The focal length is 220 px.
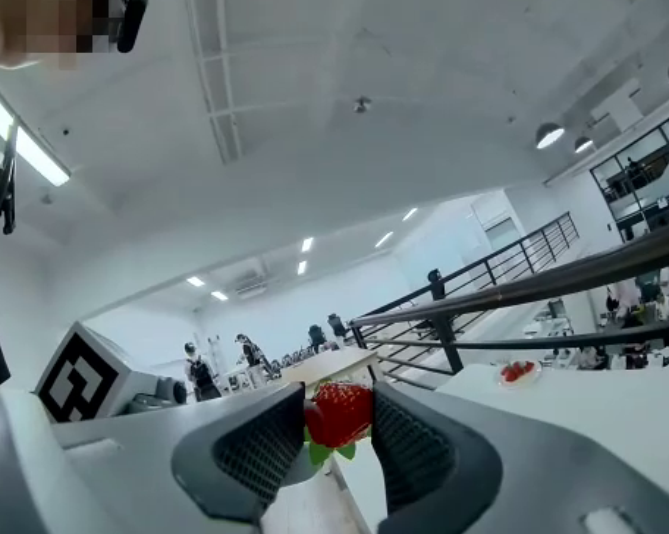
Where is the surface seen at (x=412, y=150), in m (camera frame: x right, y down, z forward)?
(1.280, -1.940, 3.320)

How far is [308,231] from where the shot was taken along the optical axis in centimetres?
272.9

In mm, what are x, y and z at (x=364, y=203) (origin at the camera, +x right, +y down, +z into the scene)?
(409, -880, 2973)

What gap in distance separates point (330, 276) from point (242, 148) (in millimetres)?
5288

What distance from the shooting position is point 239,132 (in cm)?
246.0

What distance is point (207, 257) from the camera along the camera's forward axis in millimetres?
2383

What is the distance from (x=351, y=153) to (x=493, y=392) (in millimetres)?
3256

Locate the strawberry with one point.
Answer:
[338, 415]

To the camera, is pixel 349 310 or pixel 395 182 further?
pixel 349 310

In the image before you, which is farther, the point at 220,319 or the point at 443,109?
the point at 220,319

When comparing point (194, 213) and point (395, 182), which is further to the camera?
point (395, 182)

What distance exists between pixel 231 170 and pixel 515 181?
5.680m

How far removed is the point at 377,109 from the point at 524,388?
3.663 m

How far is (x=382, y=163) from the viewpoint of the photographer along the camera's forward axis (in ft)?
10.307

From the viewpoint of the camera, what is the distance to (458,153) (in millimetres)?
3591

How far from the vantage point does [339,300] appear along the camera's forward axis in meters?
7.396

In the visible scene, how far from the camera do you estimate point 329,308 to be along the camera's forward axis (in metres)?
7.353

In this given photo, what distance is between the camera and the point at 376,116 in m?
3.039
